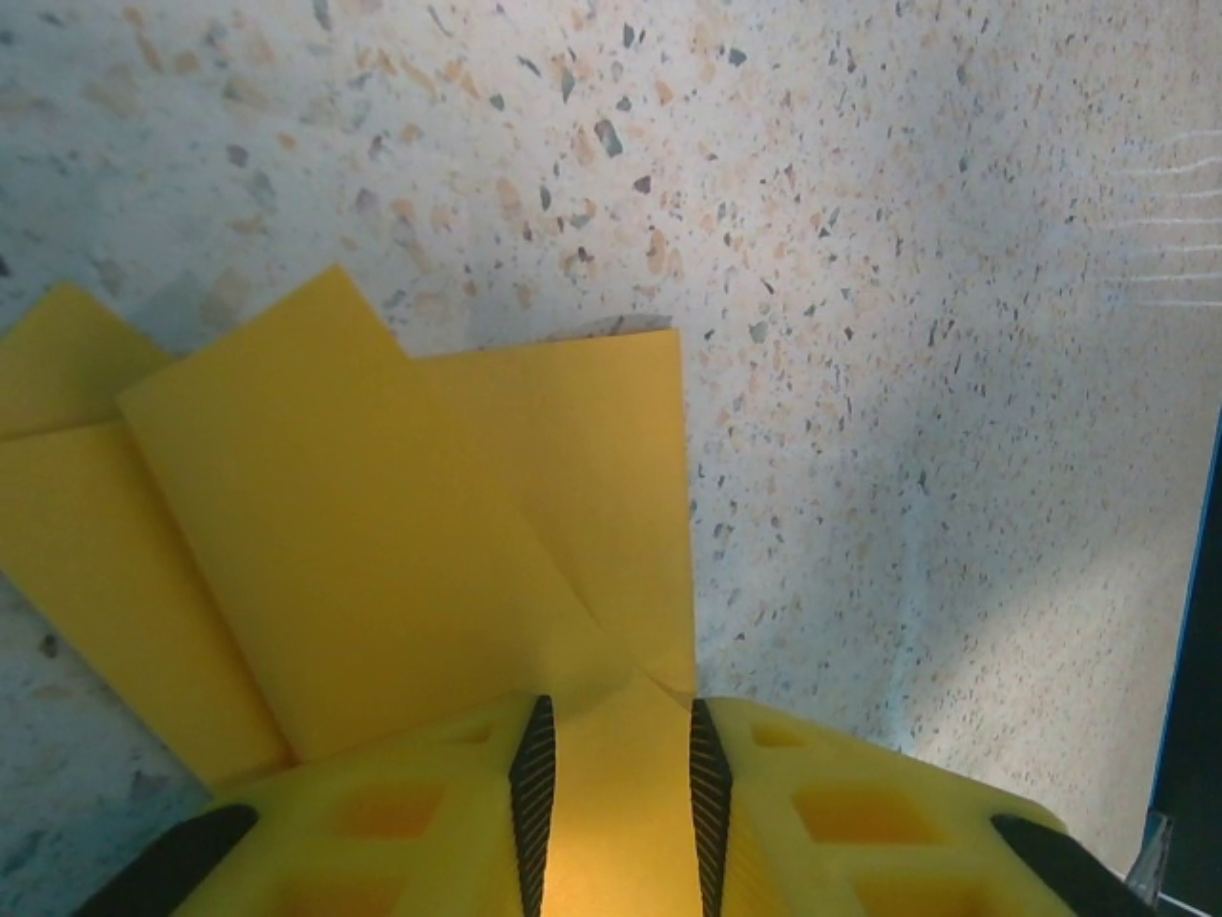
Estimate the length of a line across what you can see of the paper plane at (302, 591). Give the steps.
Real size ≈ 8.1 cm
Edge pixels: (25, 591), (690, 591)
Apparent size = 690 − 25 = 665 px
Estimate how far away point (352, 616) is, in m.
0.075
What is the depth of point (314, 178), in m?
0.068
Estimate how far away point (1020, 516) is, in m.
0.217
